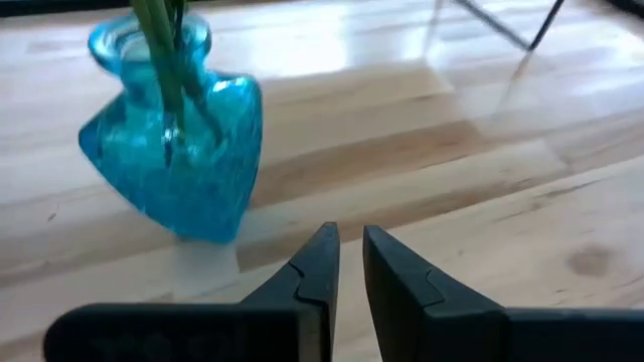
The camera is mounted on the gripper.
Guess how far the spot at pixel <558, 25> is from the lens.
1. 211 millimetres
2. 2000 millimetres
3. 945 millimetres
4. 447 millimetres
4

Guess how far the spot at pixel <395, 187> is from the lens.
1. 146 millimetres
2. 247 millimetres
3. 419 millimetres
2

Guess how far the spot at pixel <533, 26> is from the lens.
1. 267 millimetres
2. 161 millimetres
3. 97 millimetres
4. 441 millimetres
4

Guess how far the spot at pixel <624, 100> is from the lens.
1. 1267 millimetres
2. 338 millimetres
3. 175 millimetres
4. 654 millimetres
2

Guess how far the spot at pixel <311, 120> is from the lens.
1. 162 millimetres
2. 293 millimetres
2

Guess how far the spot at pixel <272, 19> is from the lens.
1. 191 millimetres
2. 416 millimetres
2

